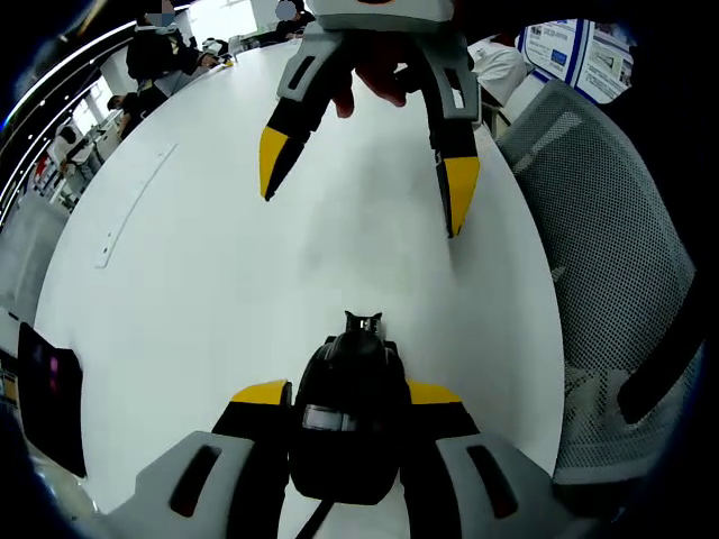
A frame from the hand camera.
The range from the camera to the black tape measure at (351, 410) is 7.4 cm.
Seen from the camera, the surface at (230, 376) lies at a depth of 16.3 cm.
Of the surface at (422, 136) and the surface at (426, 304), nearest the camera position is the surface at (426, 304).
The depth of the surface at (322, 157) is 26.2 cm.
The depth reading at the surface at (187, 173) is 28.2 cm.
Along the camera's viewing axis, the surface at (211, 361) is 16.8 cm out.
